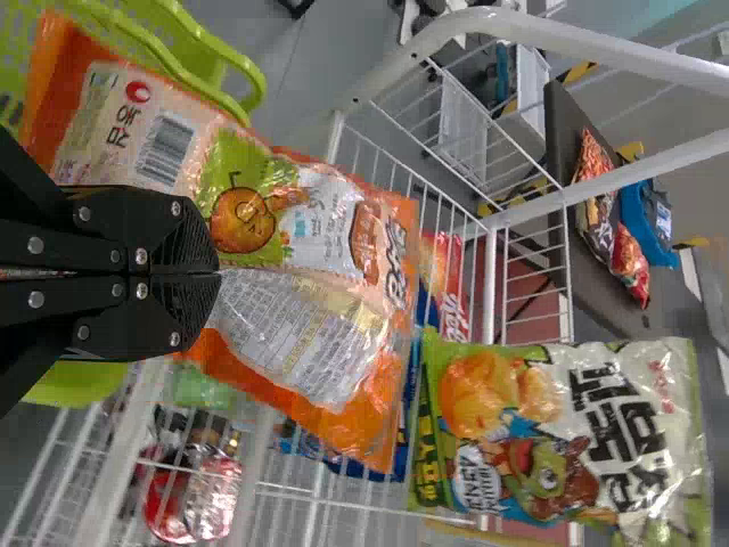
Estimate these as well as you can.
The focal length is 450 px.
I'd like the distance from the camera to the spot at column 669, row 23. 1.87 meters
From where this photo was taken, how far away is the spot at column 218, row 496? 0.60 meters
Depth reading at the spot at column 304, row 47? 1.81 meters
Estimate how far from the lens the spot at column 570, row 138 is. 1.35 meters
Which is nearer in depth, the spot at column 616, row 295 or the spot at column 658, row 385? the spot at column 658, row 385
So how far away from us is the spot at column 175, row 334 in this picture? 0.15 meters
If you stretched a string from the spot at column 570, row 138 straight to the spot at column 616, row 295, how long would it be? 0.49 meters
